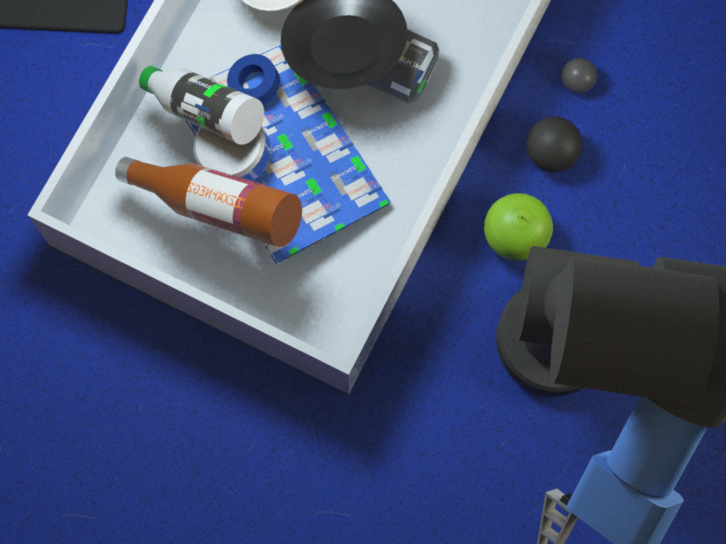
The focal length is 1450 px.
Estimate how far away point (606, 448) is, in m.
1.670
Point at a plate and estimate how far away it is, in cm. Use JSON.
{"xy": [343, 41], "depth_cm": 169.7}
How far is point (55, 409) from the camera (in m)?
1.677
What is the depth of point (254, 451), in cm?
166.6
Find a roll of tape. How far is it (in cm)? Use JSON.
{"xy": [252, 66], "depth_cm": 171.3}
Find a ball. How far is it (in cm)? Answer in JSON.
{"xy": [579, 75], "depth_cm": 174.5}
